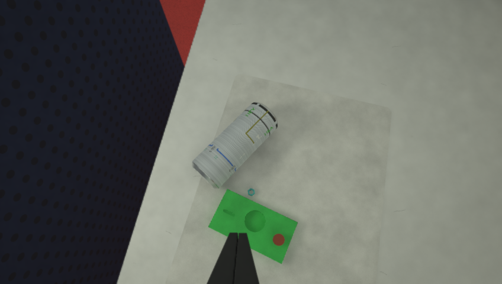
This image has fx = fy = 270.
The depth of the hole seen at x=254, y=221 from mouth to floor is 8 mm.
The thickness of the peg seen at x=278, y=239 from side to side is 15 mm.
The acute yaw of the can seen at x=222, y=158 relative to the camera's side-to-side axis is 48 degrees.
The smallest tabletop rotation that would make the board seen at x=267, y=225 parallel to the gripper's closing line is 24 degrees.
